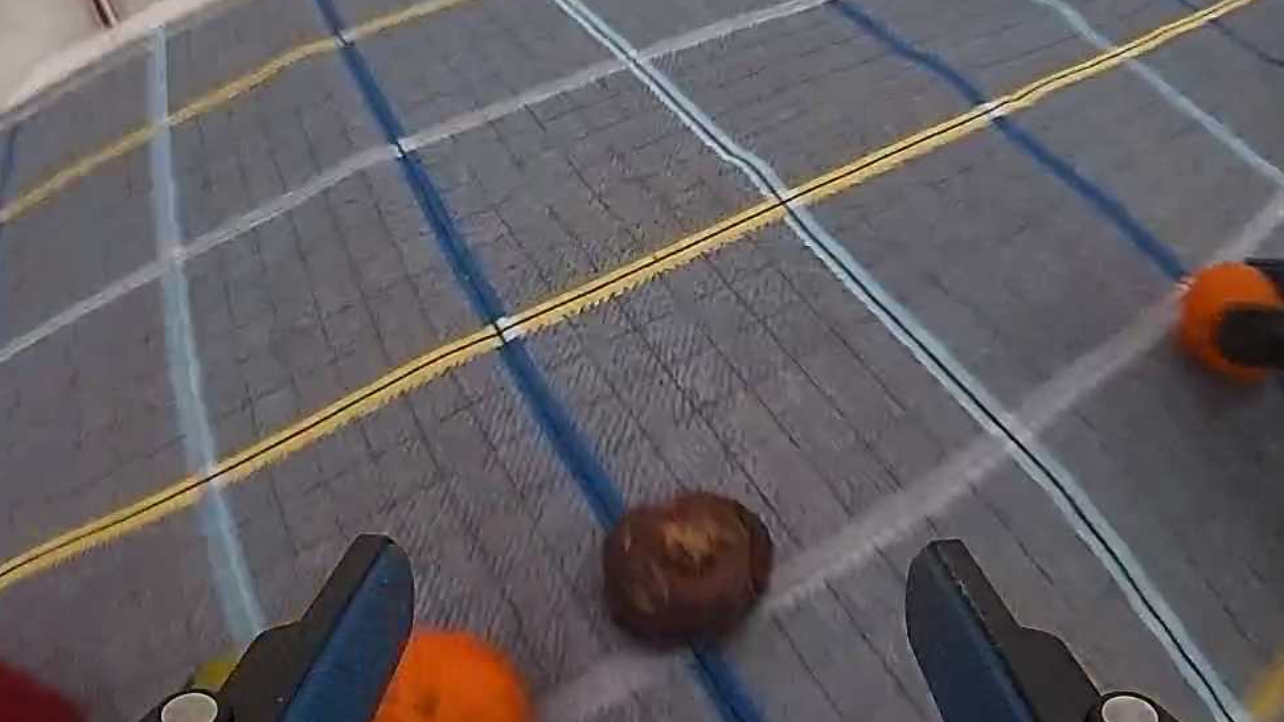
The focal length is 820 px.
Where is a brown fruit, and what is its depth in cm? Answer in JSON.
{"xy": [686, 567], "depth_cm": 17.1}
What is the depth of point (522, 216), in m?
0.274
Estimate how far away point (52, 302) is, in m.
0.266
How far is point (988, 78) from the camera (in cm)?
31.6
